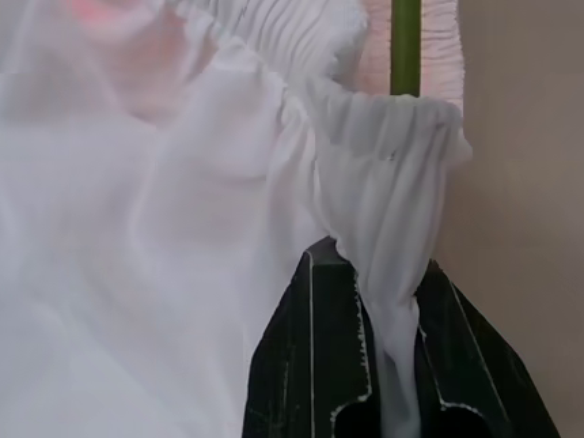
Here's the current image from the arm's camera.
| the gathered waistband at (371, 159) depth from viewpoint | 6.7 cm |
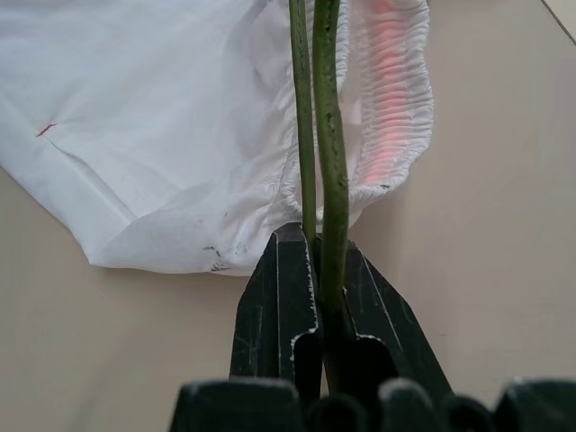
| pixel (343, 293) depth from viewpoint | 6.4 cm |
